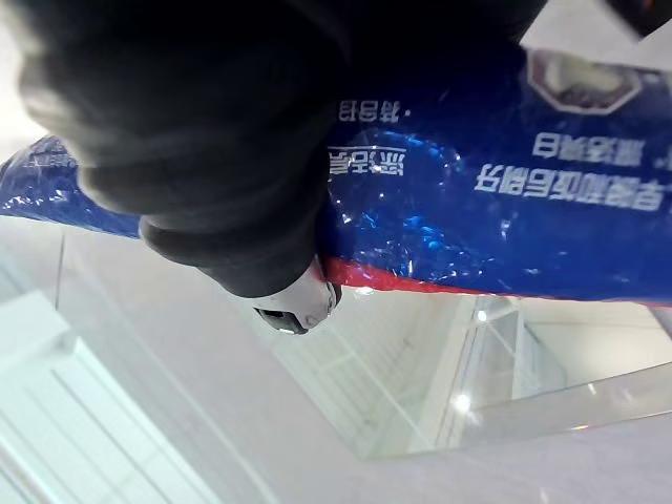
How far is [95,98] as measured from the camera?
3.9 centimetres

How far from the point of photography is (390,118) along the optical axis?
0.227ft

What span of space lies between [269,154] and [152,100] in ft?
0.057

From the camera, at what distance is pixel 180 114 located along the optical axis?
0.042 meters

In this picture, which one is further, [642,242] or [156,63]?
[642,242]

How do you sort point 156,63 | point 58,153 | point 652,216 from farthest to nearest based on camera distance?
1. point 58,153
2. point 652,216
3. point 156,63

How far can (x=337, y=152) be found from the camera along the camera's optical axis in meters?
0.075

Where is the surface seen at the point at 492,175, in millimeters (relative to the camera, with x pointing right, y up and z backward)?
(34, 18, -66)

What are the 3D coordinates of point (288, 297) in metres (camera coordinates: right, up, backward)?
(-0.011, -0.009, -0.084)

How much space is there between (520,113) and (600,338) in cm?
44.1

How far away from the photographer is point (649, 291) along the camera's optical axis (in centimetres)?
6.7

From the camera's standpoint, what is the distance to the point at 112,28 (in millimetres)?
34

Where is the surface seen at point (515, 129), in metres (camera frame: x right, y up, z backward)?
(0.037, 0.026, -0.062)

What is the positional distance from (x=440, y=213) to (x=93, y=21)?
6.6 cm

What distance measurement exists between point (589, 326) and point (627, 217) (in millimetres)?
413

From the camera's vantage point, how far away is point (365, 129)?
71 millimetres

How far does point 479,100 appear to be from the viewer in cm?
6.3

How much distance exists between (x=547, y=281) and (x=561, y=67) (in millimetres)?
43

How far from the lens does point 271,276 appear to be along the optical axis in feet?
0.244

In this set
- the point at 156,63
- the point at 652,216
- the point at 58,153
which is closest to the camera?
the point at 156,63

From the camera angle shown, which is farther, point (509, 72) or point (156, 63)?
point (509, 72)

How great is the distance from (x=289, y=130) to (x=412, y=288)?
53 mm

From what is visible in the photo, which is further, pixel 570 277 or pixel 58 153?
pixel 58 153
